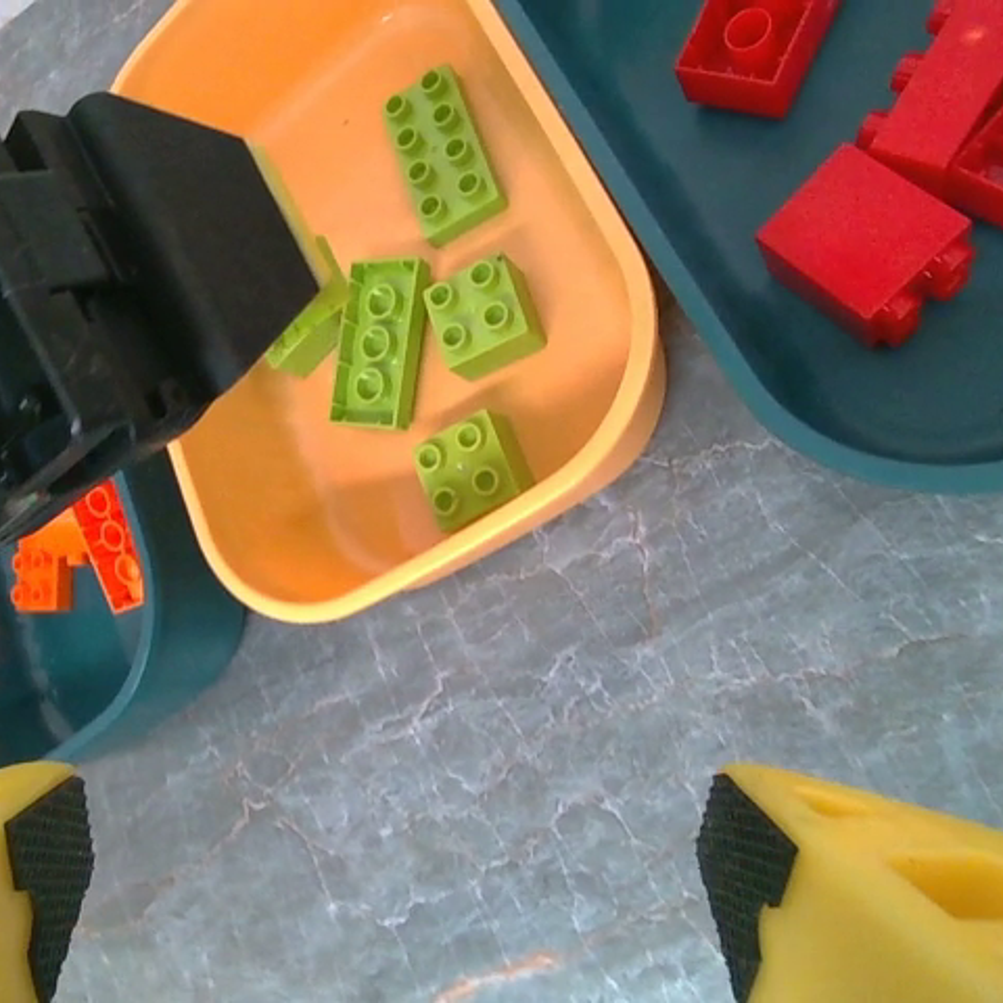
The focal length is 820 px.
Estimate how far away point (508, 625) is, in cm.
28.3
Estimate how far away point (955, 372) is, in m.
0.219
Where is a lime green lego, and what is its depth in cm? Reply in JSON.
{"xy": [458, 197], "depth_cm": 30.0}
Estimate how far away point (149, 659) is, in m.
0.282
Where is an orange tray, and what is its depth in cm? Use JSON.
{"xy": [310, 510], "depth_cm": 32.3}
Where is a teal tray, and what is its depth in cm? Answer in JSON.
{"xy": [947, 412], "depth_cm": 21.9}
